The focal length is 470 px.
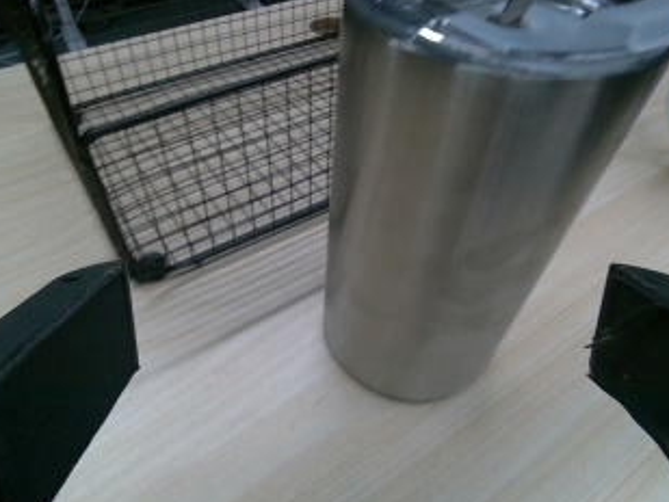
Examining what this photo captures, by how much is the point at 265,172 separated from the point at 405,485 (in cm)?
21.6

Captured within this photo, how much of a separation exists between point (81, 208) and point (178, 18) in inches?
78.91

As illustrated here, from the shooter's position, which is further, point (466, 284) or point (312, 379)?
point (312, 379)

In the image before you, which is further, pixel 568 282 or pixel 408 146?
pixel 568 282

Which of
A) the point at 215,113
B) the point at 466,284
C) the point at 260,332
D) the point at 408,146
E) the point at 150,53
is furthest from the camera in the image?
the point at 150,53

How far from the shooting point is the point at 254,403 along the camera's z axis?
21.7 centimetres

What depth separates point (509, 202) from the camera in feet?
0.433

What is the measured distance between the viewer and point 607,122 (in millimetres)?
119

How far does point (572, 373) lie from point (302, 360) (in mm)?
134

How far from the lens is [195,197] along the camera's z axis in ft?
1.005

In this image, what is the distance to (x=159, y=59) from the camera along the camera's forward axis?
1.431 ft

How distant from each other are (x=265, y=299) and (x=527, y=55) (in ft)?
0.609

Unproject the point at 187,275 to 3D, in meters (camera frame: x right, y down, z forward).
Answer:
(-0.084, 0.014, 0.265)

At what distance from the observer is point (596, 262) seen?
0.937 ft

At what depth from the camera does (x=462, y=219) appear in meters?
0.137

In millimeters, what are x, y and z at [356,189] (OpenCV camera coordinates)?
(7, -20, 152)

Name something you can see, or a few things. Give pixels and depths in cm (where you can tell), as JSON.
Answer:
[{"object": "tumbler", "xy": [466, 197], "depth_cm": 13.2}, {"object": "lid", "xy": [531, 20]}]

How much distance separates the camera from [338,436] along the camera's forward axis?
0.209m
